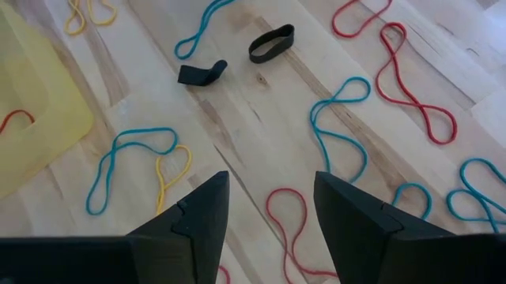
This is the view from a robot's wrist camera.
Question: Which way should the end effector shift to line up with the yellow translucent bin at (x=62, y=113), left or right?
Answer: Left

Question: Approach-axis distance from fingertips to the yellow translucent bin, please. (in cm)
Answer: Approx. 16.3 centimetres

